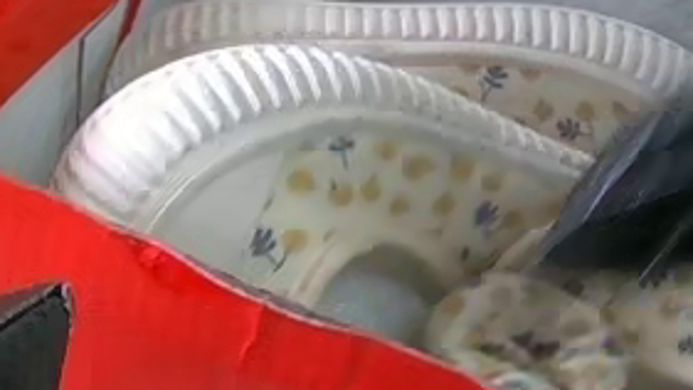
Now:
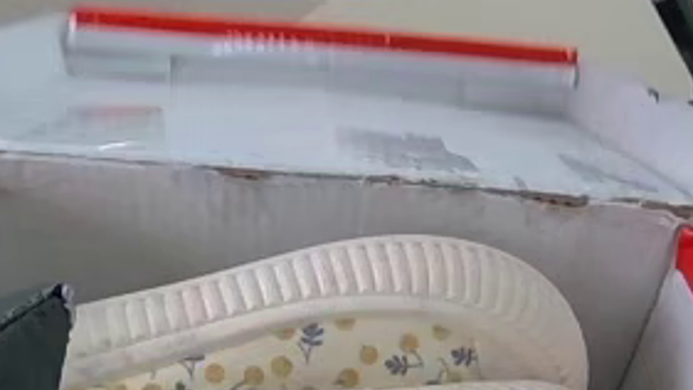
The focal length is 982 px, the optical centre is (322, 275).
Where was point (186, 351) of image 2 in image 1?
[361, 48]
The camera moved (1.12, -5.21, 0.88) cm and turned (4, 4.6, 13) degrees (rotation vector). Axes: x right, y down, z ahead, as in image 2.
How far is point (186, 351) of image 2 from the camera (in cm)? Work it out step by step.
Match in image 1: (361, 48)
Lens distortion: small
With the camera's turn undone = (361, 48) rotated by (-4, -4.6, -13) degrees = (239, 124)
Shift in y = 124 − 351 = -227 px
Pixels from centre = 124 − 275 = -151 px
Depth = (focal length × move down − pixels from centre × move ahead) ÷ shift = (982 × (-5.21) − (-151) × 0.88) ÷ (-227) = (-5116.22 − (-132.88)) ÷ (-227) = -4983.34 ÷ (-227) = 22.0 cm
